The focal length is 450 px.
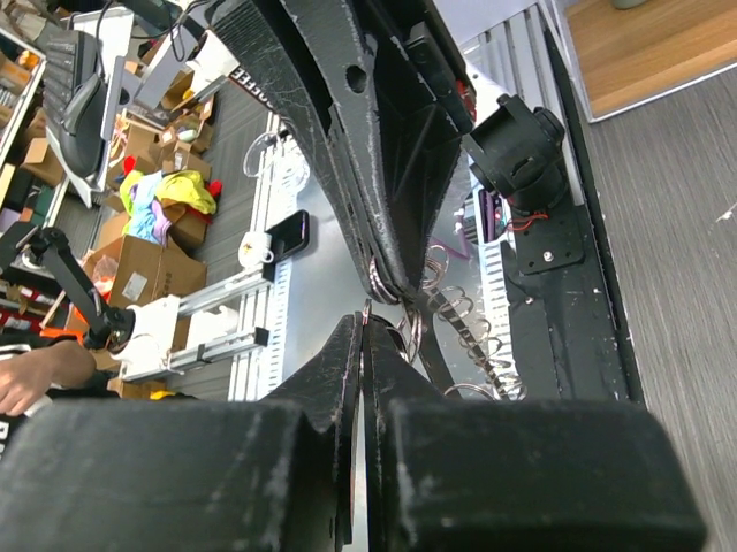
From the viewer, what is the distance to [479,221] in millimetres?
573

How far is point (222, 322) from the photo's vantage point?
83.2 cm

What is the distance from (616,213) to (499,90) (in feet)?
0.593

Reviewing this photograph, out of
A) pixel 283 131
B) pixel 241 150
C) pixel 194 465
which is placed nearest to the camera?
pixel 194 465

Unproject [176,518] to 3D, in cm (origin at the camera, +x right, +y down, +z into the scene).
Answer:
(-1.3, 1.6, 2.9)

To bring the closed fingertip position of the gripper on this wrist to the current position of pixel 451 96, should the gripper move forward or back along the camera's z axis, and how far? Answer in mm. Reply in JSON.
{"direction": "forward", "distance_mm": 33}

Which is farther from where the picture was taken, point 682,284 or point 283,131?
point 283,131

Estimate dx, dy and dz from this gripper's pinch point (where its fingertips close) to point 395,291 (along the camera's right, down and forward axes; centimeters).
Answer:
(1.2, -1.2, 2.1)

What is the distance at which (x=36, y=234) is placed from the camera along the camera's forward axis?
85.9 cm

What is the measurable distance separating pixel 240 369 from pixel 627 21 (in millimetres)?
734

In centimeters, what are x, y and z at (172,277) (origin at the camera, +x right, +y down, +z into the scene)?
(-103.2, 1.2, 234.1)

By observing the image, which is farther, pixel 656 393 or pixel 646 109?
pixel 646 109

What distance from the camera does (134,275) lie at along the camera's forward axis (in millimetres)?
2171

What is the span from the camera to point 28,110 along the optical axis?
10.822 ft

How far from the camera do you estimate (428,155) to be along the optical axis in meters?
0.189

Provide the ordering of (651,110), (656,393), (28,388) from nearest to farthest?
(656,393) < (651,110) < (28,388)

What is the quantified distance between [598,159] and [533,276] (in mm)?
151

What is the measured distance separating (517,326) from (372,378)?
0.432 metres

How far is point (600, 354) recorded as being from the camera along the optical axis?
1.421 ft

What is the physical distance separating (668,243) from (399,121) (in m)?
0.371

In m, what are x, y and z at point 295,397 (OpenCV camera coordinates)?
(-0.014, 0.022, 0.082)

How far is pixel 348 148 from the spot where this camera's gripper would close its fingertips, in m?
0.066

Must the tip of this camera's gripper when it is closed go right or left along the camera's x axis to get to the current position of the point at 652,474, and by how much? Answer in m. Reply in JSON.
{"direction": "right", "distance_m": 0.023}

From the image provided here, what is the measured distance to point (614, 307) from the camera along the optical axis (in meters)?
0.442

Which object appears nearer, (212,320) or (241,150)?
(212,320)

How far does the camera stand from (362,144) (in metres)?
0.159

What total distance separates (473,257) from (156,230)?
7.474 feet
